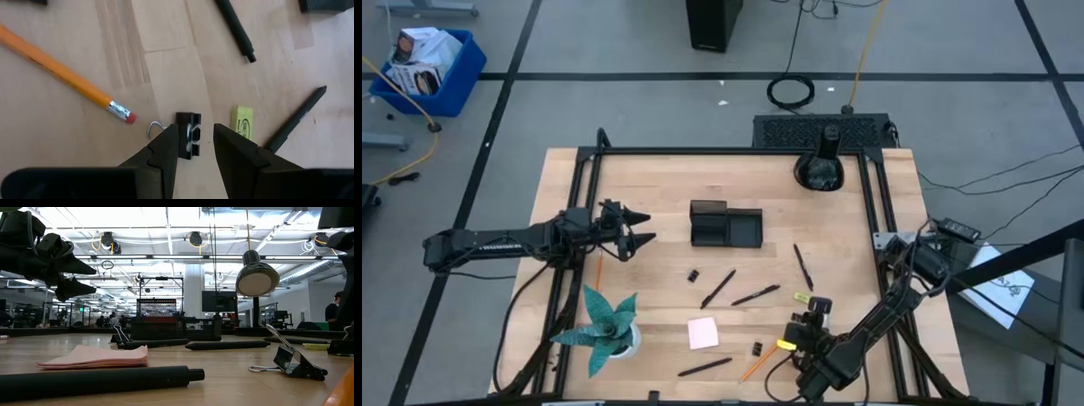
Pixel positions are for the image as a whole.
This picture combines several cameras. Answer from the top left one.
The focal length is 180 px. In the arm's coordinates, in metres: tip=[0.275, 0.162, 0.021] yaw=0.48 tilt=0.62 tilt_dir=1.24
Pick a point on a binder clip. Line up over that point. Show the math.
Binder clip: at (188, 132)
Going straight down, the gripper lands at: (171, 126)
Error right in the picture ≈ 0.008 m
Error up in the picture ≈ -0.004 m
Picture right, in the arm's axes = (cos(yaw), sin(yaw)) = (cos(0.48), sin(0.48)) = (0.887, 0.462)
Picture up, in the arm's axes = (-sin(yaw), cos(yaw)) = (-0.462, 0.887)
Move = error right × picture right + error up × picture up = 0.008 × (0.887, 0.462) + (-0.004) × (-0.462, 0.887) = (0.009, 0.000) m
Target = tip + move = (0.275, 0.162) + (0.009, 0.000) = (0.284, 0.162) m
Length of the move = √(0.009² + 0.000²) = 0.009 m
Lined up before moving (within 0.02 m)? 0.009 < 0.02, so yes
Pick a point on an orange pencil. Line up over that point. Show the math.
Orange pencil: at (67, 77)
Going straight down, the gripper lands at: (171, 126)
Error right in the picture ≈ -0.069 m
Error up in the picture ≈ 0.032 m
Picture right, in the arm's axes = (cos(yaw), sin(yaw)) = (cos(0.48), sin(0.48)) = (0.887, 0.462)
Picture up, in the arm's axes = (-sin(yaw), cos(yaw)) = (-0.462, 0.887)
Move = error right × picture right + error up × picture up = -0.069 × (0.887, 0.462) + 0.032 × (-0.462, 0.887) = (-0.076, -0.003) m
Target = tip + move = (0.275, 0.162) + (-0.076, -0.003) = (0.199, 0.159) m
Length of the move = √((-0.076)² + (-0.003)²) = 0.076 m
Lined up before moving (within 0.02 m)? 0.076 ≥ 0.02, so no
